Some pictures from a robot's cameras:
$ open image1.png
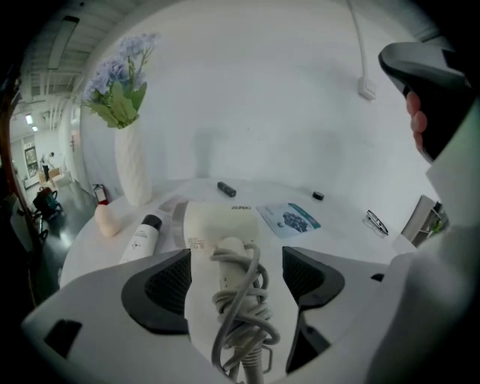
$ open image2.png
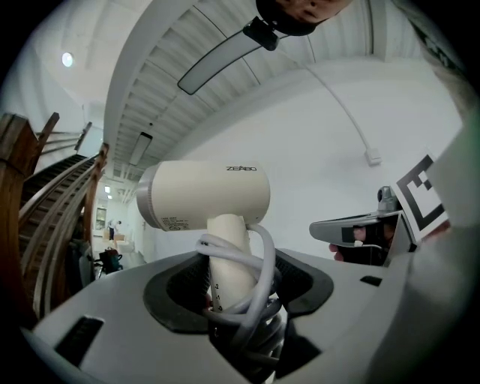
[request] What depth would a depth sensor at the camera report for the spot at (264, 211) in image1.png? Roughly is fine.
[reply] 293 mm.
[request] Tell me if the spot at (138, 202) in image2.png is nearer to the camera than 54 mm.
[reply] No.
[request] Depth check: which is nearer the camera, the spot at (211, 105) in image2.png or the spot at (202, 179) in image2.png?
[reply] The spot at (202, 179) in image2.png.
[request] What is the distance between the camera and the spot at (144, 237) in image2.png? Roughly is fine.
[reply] 2315 mm.
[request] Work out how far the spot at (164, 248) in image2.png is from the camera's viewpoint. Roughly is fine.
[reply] 1534 mm.
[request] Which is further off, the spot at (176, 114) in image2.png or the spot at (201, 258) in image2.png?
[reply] The spot at (176, 114) in image2.png.
